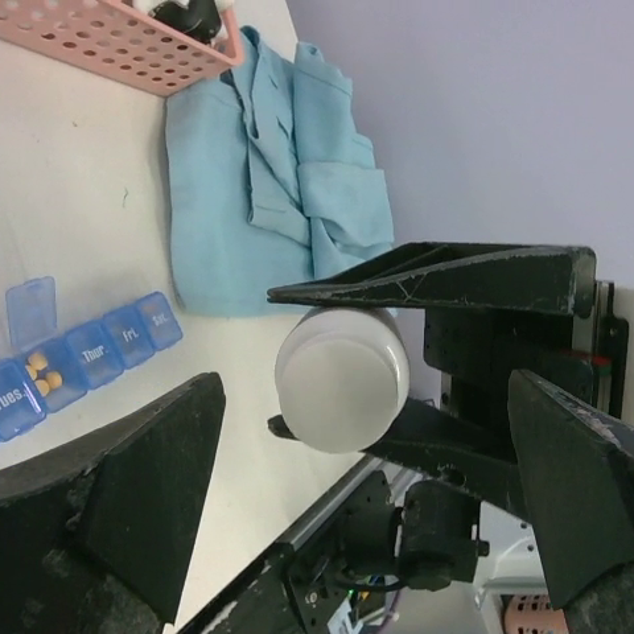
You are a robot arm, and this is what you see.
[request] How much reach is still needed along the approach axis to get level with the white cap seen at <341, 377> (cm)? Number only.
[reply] 1.0
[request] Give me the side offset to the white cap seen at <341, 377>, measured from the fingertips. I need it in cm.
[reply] left 0.7
